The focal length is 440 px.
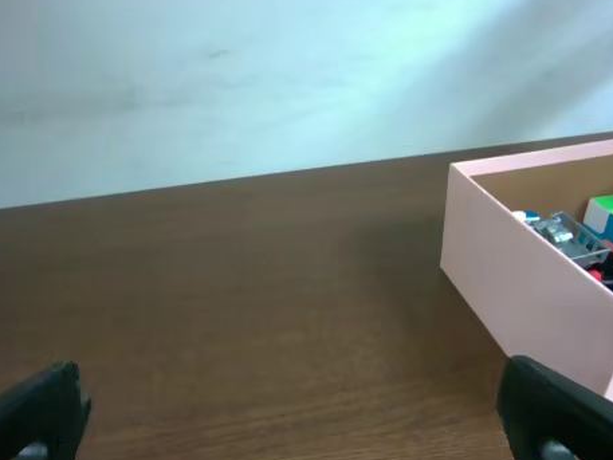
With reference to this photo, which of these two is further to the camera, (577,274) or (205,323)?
(205,323)

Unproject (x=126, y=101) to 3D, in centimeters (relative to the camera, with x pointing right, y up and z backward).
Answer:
(-23.5, 16.8, -56.0)

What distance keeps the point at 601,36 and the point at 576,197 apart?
1.130 feet

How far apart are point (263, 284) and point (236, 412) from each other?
0.448 feet

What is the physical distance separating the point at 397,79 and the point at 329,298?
348 mm

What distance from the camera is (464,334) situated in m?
0.33

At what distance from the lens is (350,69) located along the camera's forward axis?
57.3 cm

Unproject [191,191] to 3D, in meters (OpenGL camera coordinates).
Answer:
(-0.160, 0.054, -0.599)

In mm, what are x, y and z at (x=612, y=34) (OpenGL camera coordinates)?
(410, 263, -586)

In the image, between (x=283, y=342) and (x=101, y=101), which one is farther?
(x=101, y=101)

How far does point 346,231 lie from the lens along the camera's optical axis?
0.47 meters

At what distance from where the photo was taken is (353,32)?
55.2cm

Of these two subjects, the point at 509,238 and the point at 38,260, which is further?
the point at 38,260

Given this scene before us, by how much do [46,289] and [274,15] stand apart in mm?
406

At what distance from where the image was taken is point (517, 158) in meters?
0.36

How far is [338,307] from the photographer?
0.37m

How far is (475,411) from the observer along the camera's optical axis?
277 millimetres

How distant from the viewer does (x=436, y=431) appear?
0.876 ft

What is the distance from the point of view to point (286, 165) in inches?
24.68

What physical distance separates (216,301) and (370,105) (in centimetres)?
35.6

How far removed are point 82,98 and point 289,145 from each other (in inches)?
10.88

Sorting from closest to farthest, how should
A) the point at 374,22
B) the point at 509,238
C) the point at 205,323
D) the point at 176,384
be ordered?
the point at 509,238
the point at 176,384
the point at 205,323
the point at 374,22

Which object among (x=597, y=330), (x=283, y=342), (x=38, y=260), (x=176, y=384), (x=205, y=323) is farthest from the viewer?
(x=38, y=260)
